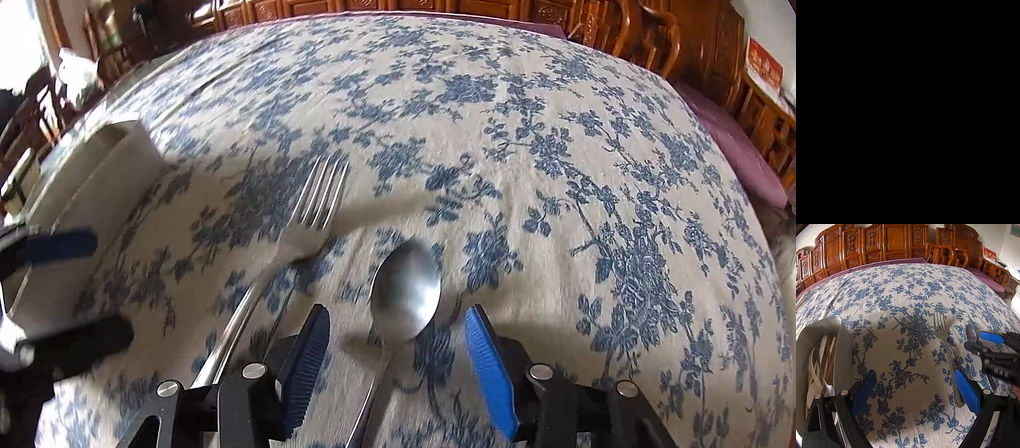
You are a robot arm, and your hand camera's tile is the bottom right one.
The distance from the camera to the table at pixel x=898, y=293 is 11.0 inches.
The fork at pixel x=941, y=334 appears at a camera distance of 7.8 inches.
As the crow flies, the surface at x=834, y=284 to the fork at pixel x=941, y=334 is 19.9 inches.
